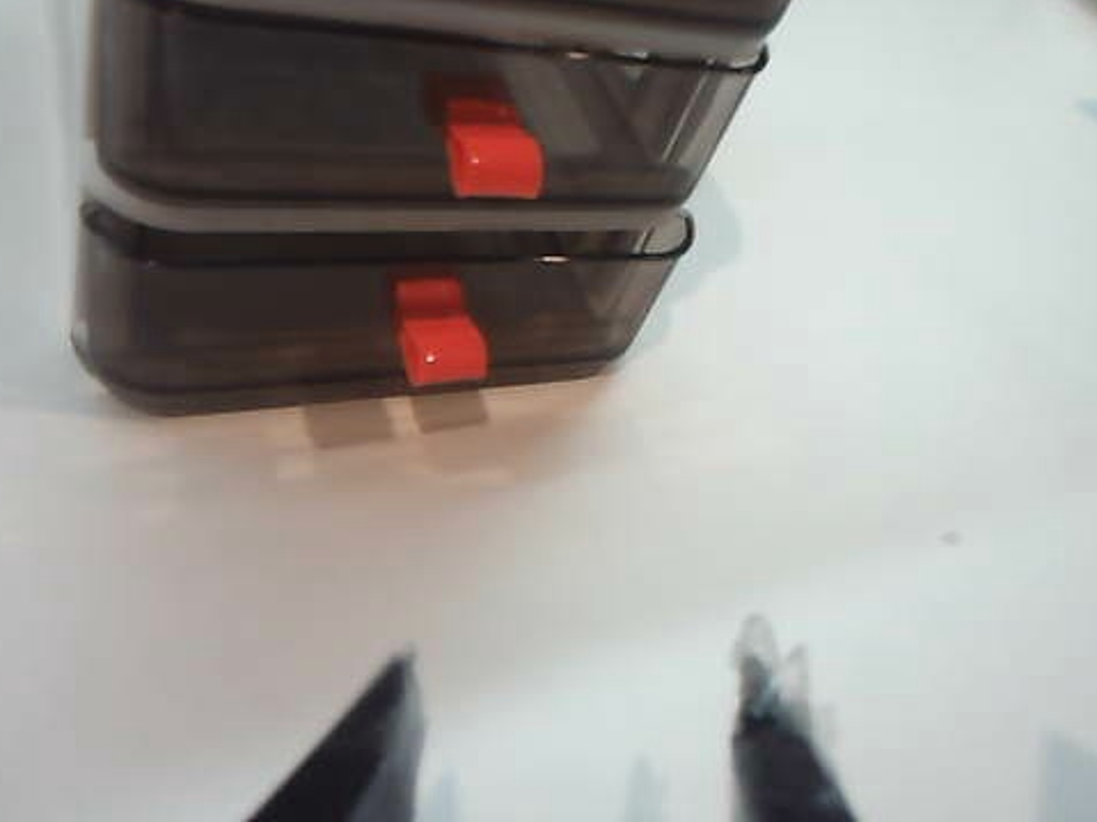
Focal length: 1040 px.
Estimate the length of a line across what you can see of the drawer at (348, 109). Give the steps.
Physical size ≈ 12.8 cm
Opposite edges: (88, 72), (707, 160)
Size in the image = sqrt((707 - 88)^2 + (160 - 72)^2) = 625 px
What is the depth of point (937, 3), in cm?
59.5
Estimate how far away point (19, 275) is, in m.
0.24
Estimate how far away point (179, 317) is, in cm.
21.0
